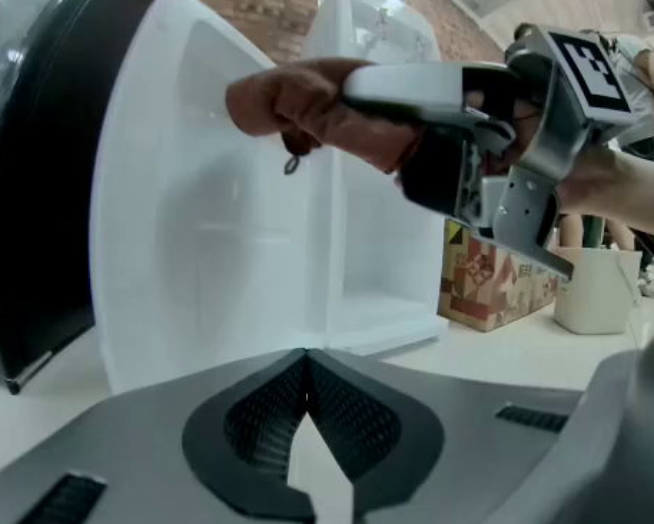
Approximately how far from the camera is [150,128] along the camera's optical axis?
8.3 centimetres

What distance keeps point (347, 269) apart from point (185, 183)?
0.472 metres

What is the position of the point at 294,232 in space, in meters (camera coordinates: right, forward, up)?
(-0.045, 0.287, 0.040)

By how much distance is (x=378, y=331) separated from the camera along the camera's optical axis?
15.49 inches

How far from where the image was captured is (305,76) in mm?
98

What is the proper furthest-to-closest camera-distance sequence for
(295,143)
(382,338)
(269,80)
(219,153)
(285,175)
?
(382,338) > (285,175) > (219,153) > (295,143) > (269,80)

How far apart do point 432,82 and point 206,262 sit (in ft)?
0.682

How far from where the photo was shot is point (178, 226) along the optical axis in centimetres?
13.9

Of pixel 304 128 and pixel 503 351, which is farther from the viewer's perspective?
pixel 503 351

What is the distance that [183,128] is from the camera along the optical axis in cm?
12.5

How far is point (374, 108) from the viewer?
111 mm

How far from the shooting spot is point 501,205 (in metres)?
0.096

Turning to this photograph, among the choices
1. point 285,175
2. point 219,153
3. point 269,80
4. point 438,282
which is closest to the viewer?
point 269,80

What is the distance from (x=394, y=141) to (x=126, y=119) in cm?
14.9

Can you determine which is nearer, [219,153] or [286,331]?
[219,153]

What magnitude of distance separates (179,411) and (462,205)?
7.40 inches

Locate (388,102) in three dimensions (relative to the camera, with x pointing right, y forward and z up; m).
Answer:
(0.037, 0.105, 0.092)

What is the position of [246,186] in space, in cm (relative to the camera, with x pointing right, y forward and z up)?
(-8.2, 20.4, 7.7)

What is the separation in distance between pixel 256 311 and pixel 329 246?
14.6 cm

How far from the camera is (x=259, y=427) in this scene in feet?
0.230

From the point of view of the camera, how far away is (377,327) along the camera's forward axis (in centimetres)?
40.5

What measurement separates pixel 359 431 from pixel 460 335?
1.765 feet

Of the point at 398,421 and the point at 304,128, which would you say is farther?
the point at 304,128
